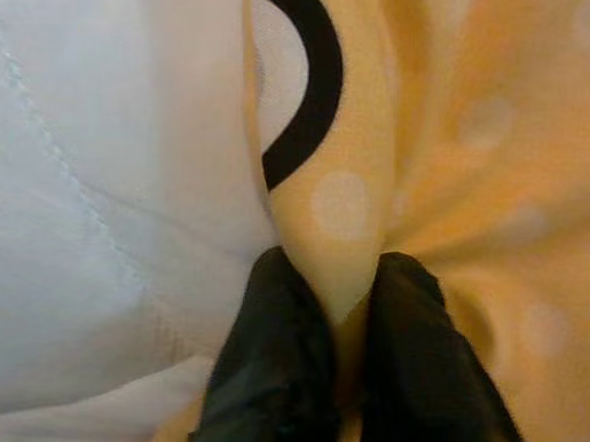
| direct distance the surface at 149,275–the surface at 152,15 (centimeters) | 4.5 |
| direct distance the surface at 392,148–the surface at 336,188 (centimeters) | 1.3 |
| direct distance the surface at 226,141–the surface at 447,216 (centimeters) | 4.3 |
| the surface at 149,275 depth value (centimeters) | 8.8 |
